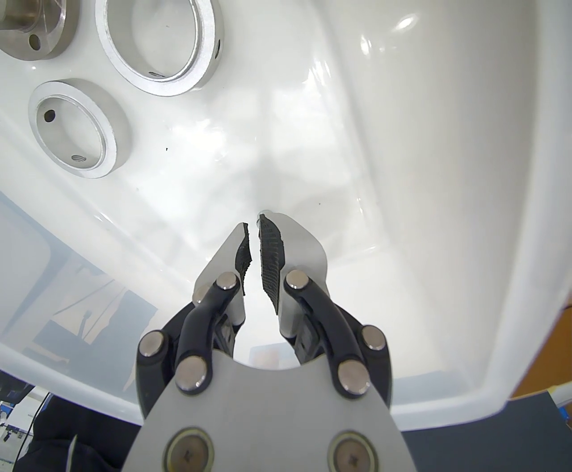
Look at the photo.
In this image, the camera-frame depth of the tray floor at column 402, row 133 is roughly 10.6 cm.
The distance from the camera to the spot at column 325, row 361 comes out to 6.1 cm.
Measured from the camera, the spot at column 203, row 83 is 9.5 cm away.
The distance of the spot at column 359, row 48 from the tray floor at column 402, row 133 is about 4.5 cm.
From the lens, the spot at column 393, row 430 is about 4.7 cm away.
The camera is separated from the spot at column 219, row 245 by 16.6 cm.
